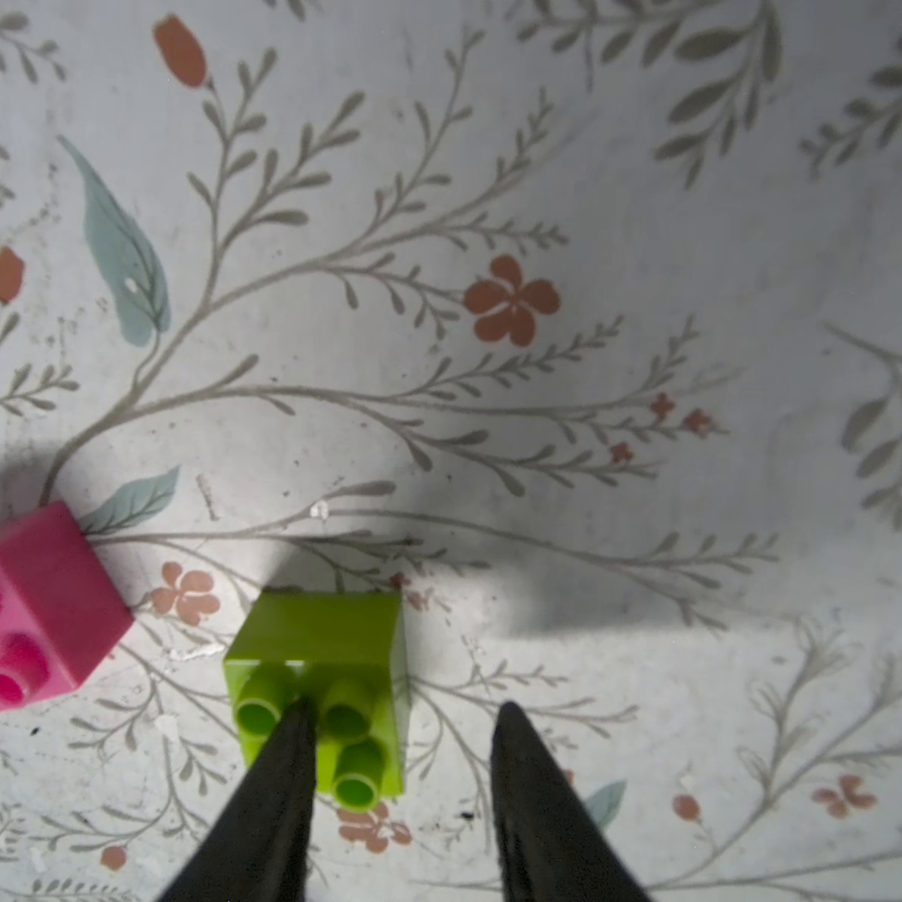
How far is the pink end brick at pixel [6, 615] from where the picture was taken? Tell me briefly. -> Roughly 96 millimetres from the viewpoint.
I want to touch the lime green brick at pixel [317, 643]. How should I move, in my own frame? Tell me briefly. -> Go 18 millimetres to the left, 12 millimetres up and 8 millimetres forward.
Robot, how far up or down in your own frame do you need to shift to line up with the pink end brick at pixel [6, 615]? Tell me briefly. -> Shift 17 millimetres up to line up.
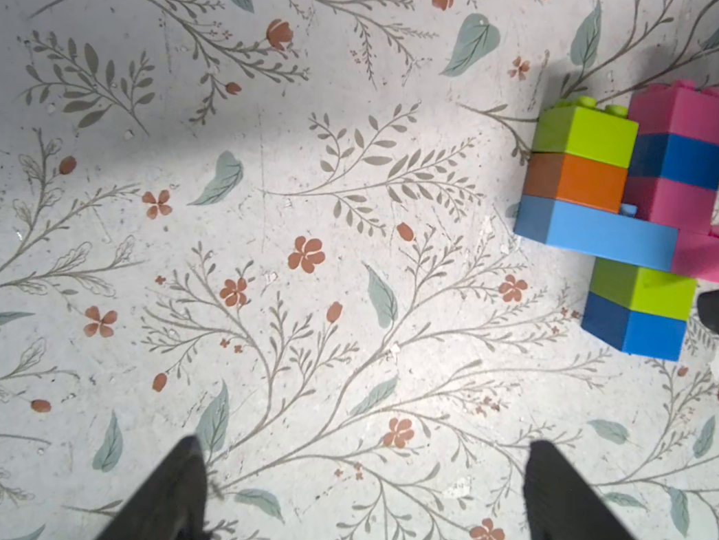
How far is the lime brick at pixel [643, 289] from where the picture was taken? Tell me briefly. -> Roughly 211 millimetres from the viewpoint.
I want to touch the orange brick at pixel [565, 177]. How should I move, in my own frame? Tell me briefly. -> Go 80 millimetres to the right, 7 millimetres up and 121 millimetres forward.
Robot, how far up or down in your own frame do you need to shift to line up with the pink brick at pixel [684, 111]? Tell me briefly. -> Shift 29 millimetres up to line up.
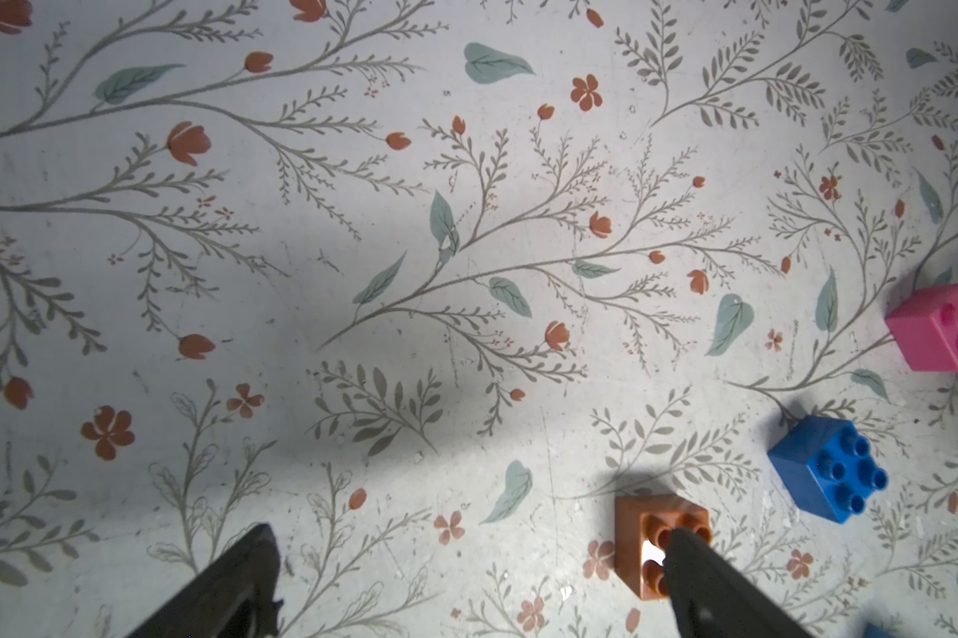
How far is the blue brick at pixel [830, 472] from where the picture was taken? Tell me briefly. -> Roughly 161 millimetres from the viewpoint.
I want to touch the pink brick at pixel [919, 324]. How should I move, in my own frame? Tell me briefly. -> Go 220 millimetres to the right, 8 millimetres up and 108 millimetres forward.
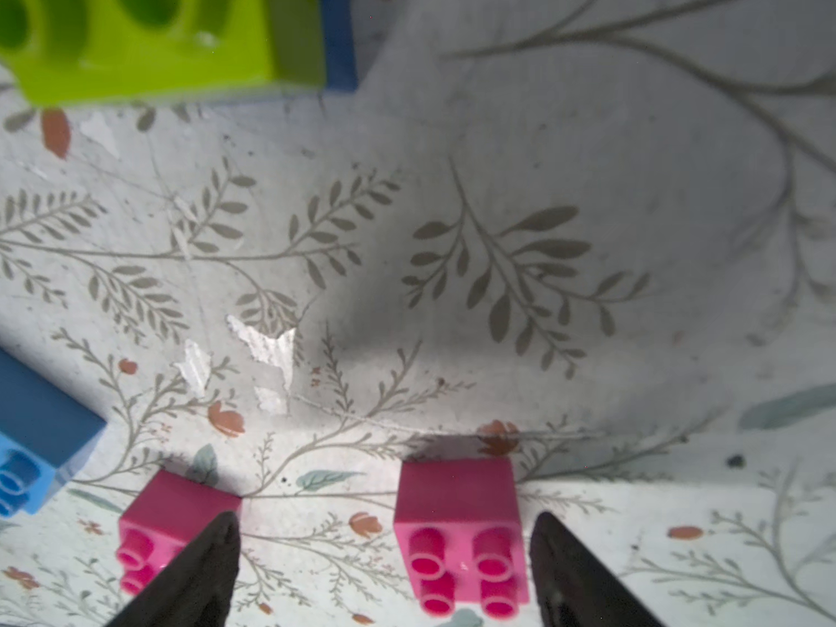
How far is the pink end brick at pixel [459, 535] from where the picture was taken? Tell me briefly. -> Roughly 93 millimetres from the viewpoint.
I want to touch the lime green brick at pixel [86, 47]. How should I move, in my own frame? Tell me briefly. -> Go 33 millimetres to the left, 94 millimetres up and 15 millimetres back.
